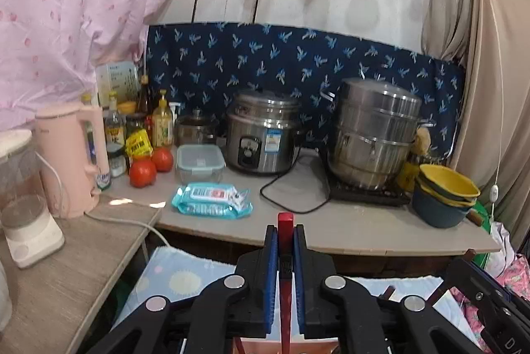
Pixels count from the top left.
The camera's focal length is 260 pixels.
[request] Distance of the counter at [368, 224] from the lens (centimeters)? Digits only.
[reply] 69.0
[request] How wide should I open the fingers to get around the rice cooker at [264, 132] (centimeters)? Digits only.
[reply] 22.2
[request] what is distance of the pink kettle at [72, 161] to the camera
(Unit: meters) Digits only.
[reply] 0.412
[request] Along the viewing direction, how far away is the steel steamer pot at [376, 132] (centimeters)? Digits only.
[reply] 70.1
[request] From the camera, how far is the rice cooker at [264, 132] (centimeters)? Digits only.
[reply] 79.0
